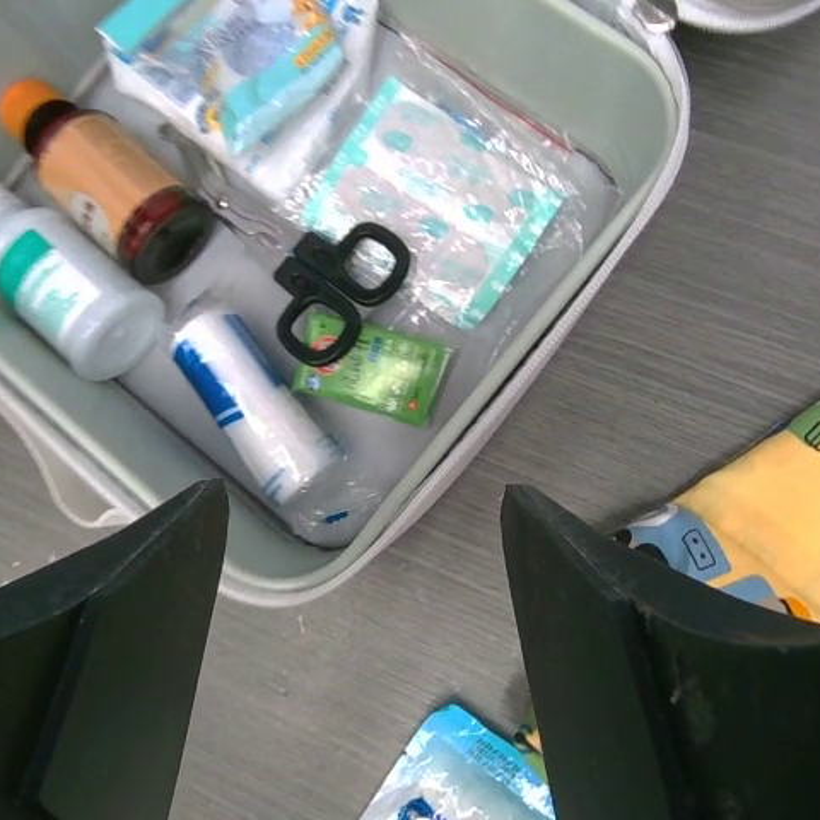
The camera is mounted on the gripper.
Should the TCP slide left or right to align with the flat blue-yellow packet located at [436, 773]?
Looks like right.
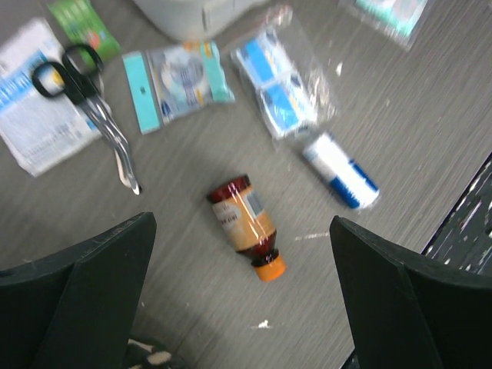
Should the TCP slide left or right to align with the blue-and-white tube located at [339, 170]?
Looks like right.
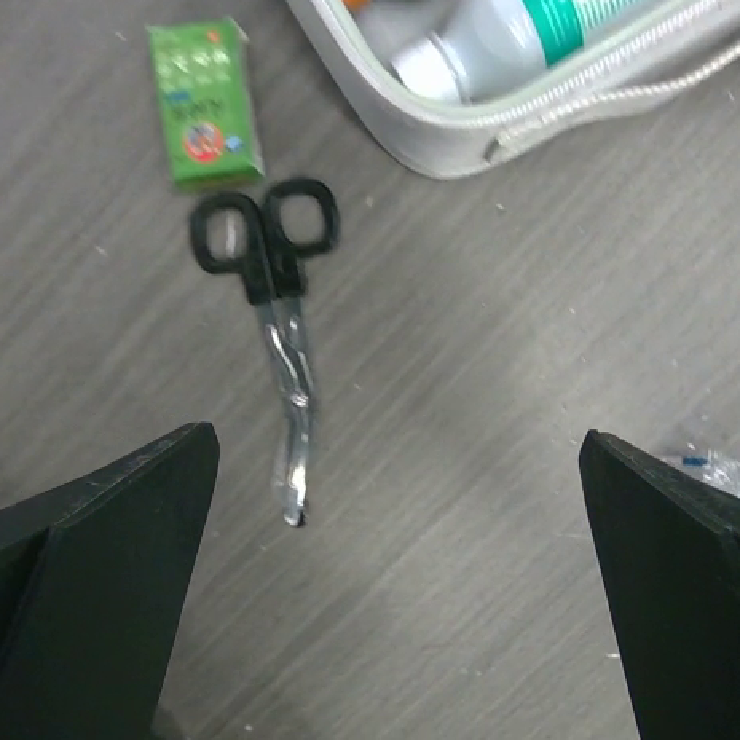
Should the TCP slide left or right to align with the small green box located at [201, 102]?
Looks like left.
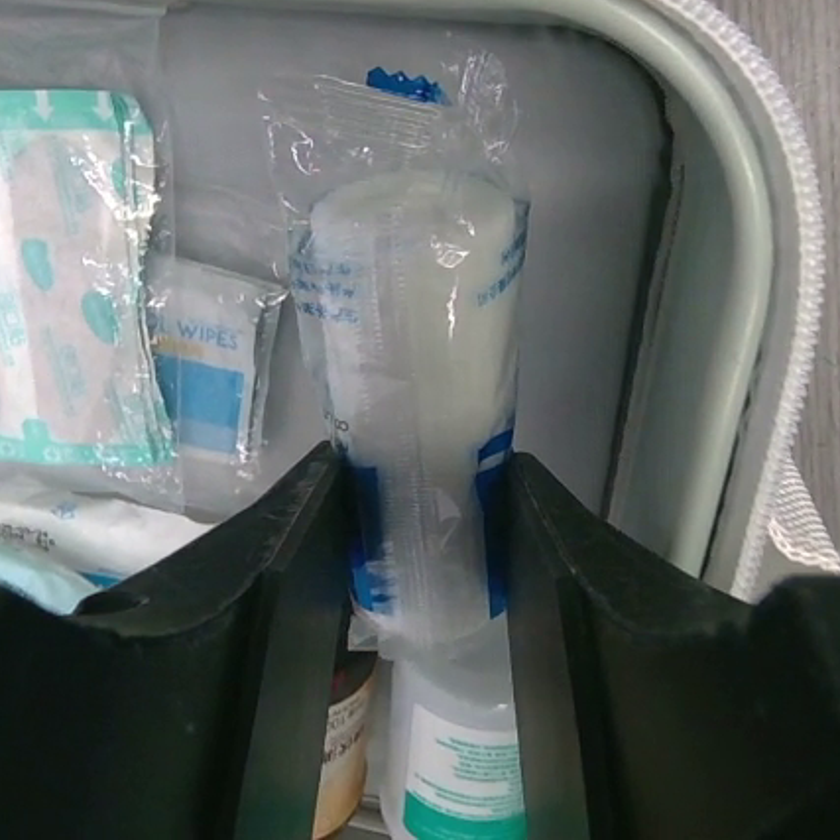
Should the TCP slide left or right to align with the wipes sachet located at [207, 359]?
Looks like left.
